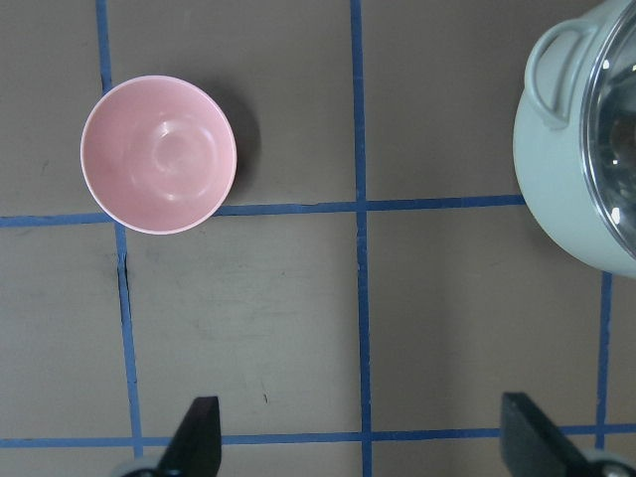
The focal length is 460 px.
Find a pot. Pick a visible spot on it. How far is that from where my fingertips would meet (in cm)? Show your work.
Where the fingertips would meet: at (356, 405), depth ~ 16.0 cm
Pot: at (574, 123), depth ~ 31.1 cm
Forward = object depth - fingertip depth = 31.1 - 16.0 = 15.1 cm
Right of the fingertips ~ 16.0 cm
Down from the fingertips ~ -13.6 cm
Straight-line distance = sqrt(forward**2 + right**2 + down**2) = sqrt(15.1**2 + 16.0**2 + (-13.6)**2) = 25.9 cm
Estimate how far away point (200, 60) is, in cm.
43.7
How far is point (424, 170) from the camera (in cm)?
44.3
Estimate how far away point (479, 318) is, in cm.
45.9
